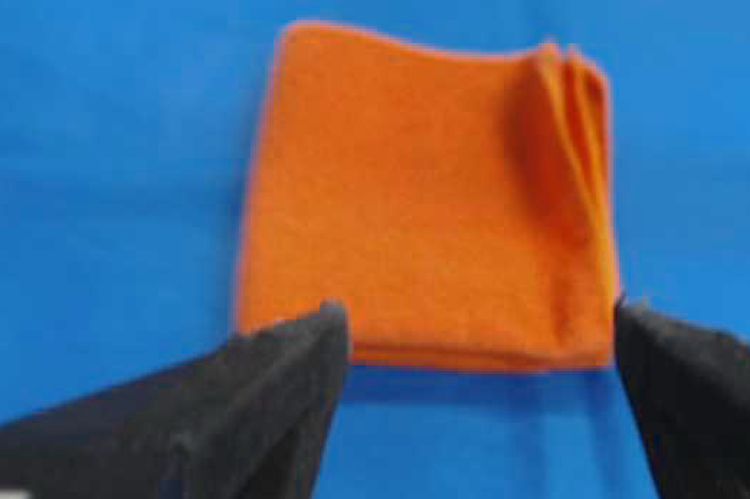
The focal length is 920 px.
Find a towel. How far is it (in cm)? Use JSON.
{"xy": [431, 184], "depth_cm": 37.3}
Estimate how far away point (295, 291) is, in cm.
34.4
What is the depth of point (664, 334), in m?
0.138
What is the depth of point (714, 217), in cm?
38.6
